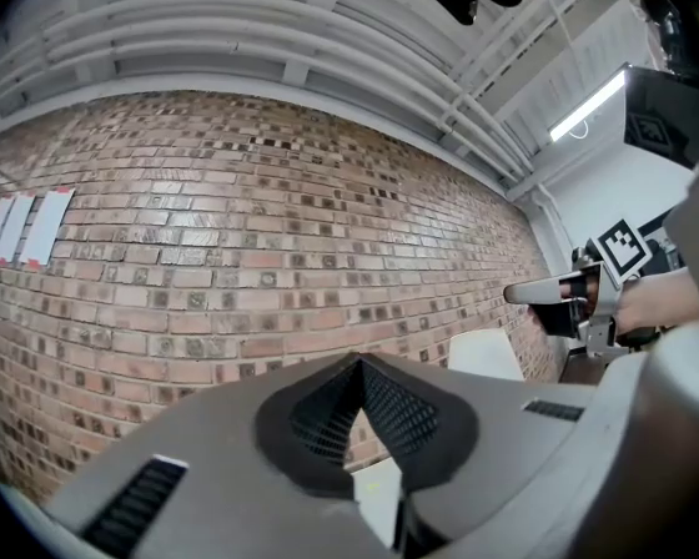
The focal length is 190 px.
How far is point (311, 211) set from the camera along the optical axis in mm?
620

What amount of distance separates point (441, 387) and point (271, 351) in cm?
47.7

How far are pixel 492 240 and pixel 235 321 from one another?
63.07 inches

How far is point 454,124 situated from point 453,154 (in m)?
0.399

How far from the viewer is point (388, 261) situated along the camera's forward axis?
700 millimetres

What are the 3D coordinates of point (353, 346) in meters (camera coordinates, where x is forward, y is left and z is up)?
(0.553, -0.013, -0.201)

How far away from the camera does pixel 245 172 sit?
54.8cm

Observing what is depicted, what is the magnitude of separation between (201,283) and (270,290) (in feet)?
0.613

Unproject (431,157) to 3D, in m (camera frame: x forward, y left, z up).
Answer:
(1.177, -0.624, 0.908)

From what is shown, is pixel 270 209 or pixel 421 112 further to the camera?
pixel 421 112

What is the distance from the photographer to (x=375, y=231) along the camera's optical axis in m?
0.713

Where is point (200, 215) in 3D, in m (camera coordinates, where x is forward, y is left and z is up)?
(0.453, 0.450, 0.184)

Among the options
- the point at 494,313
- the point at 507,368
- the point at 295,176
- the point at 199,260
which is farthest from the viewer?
the point at 494,313

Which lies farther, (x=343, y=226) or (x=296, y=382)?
(x=343, y=226)

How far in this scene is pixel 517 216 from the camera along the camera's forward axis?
1.842 meters

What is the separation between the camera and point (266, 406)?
0.058 metres

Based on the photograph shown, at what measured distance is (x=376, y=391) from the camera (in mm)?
91

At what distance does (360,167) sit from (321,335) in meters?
0.751

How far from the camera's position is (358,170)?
0.787m

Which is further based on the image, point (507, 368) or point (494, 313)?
point (494, 313)

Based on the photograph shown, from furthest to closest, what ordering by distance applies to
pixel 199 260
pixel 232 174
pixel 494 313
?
1. pixel 494 313
2. pixel 232 174
3. pixel 199 260

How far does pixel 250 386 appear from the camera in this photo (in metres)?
0.071

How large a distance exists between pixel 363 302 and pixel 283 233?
1.104 ft
